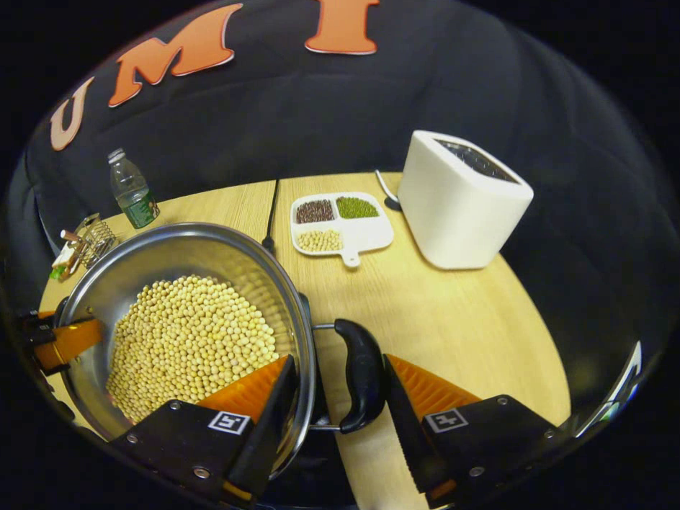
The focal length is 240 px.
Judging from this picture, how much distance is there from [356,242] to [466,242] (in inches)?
5.83

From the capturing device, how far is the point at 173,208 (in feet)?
1.435

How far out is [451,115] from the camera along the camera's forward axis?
37.5cm

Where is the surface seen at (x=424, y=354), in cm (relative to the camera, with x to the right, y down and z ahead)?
(9.3, 12.2, 21.7)

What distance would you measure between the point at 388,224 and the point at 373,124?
0.248 metres

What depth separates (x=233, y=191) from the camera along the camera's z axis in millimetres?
469

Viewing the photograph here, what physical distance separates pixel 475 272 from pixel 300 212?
0.968 feet

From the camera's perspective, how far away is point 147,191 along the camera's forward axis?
0.282 metres

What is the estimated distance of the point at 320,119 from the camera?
1.209 ft

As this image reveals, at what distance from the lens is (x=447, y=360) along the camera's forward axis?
0.210 meters

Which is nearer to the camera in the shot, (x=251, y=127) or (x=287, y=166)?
(x=251, y=127)

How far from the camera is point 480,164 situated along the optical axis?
0.852ft

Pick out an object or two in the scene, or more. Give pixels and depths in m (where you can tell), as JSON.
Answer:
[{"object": "black cable", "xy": [271, 212]}, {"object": "white toaster", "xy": [459, 198], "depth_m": 0.213}, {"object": "steel pot", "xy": [175, 256], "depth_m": 0.198}, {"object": "wooden table", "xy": [449, 321], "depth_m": 0.244}]

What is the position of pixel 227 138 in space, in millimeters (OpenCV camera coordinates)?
(-222, -265, 365)

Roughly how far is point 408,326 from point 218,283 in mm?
214

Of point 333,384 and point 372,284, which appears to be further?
point 372,284

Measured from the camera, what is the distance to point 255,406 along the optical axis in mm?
76

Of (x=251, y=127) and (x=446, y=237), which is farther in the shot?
(x=251, y=127)
